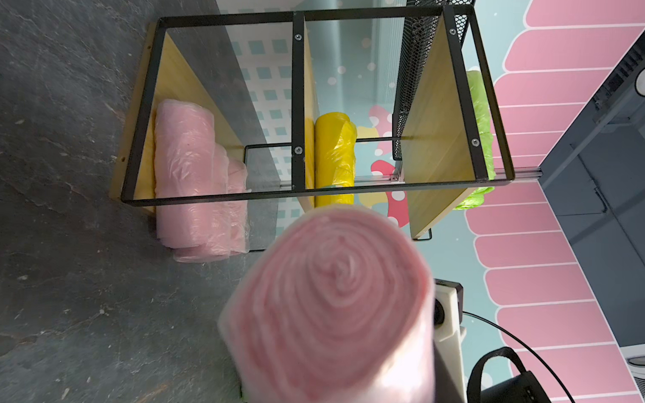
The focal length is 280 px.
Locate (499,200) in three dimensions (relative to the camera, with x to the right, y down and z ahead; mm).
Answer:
(632, -4, 946)

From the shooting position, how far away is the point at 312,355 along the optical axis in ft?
0.209

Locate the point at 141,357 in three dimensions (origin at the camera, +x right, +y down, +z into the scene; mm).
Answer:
(-177, 145, 311)

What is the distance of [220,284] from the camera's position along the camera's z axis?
0.496 m

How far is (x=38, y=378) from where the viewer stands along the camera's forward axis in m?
0.217

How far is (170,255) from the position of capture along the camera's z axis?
0.363m

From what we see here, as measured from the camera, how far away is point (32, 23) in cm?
21.8

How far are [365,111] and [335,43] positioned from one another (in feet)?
0.674

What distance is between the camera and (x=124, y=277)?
292 mm

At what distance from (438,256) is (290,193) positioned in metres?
0.748

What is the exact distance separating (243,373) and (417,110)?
0.440 meters

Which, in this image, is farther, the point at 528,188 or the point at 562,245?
the point at 528,188

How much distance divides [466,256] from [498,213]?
0.675ft

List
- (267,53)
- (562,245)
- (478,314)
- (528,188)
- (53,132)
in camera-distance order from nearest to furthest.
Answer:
(53,132) → (267,53) → (478,314) → (562,245) → (528,188)

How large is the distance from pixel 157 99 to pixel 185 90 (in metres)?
0.068

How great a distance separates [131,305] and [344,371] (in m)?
0.307

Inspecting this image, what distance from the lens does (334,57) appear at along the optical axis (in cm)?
63.8

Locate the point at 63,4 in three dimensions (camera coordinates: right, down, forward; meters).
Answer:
(-0.199, -0.144, 0.241)

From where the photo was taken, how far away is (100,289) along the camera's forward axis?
0.266 metres

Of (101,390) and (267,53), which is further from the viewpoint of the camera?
(267,53)

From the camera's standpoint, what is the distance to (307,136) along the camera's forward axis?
0.289 m

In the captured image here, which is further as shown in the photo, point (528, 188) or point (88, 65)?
point (528, 188)

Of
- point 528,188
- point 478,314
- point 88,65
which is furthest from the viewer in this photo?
point 528,188
